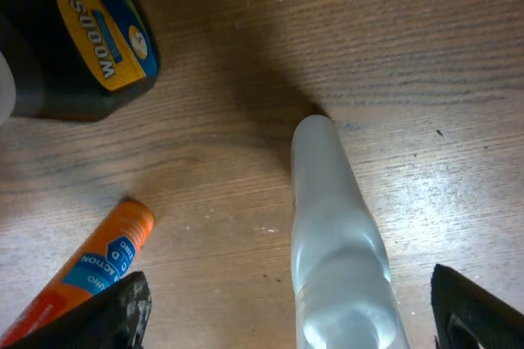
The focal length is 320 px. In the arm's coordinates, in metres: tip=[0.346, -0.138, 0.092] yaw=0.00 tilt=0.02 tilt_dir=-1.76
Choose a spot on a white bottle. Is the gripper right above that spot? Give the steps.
White bottle: pixel (348, 319)
Spot straight below the gripper: (279, 157)
Error right in the picture ≈ 0.019 m
Error up in the picture ≈ 0.006 m, ignoring height (the point only appears below the landing spot because of the viewpoint)
Picture right, in the arm's axes = (cos(yaw), sin(yaw)) = (cos(0.00), sin(0.00)) = (1.000, 0.000)
Picture up, in the arm's axes = (-sin(yaw), cos(yaw)) = (0.000, 1.000)
Move = error right × picture right + error up × picture up = 0.019 × (1.000, 0.000) + 0.006 × (0.000, 1.000) = (0.019, 0.006) m
Goal = tip + move = (0.346, -0.138) + (0.019, 0.006) = (0.365, -0.132) m
Length of the move = √(0.019² + 0.006²) = 0.01992 m
Lined up (within 0.02 m)? 0.01992 < 0.02, so yes
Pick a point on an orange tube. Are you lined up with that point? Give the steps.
Orange tube: pixel (96, 267)
Spot straight below the gripper: (279, 157)
Error right in the picture ≈ -0.090 m
Error up in the picture ≈ -0.037 m
Picture right, in the arm's axes = (cos(yaw), sin(yaw)) = (cos(0.00), sin(0.00)) = (1.000, 0.000)
Picture up, in the arm's axes = (-sin(yaw), cos(yaw)) = (0.000, 1.000)
Move = error right × picture right + error up × picture up = -0.090 × (1.000, 0.000) + (-0.037) × (0.000, 1.000) = (-0.090, -0.037) m
Goal = tip + move = (0.346, -0.138) + (-0.090, -0.037) = (0.256, -0.175) m
Length of the move = √((-0.090)² + (-0.037)²) = 0.097 m
Lined up (within 0.02 m)? 0.097 ≥ 0.02, so no
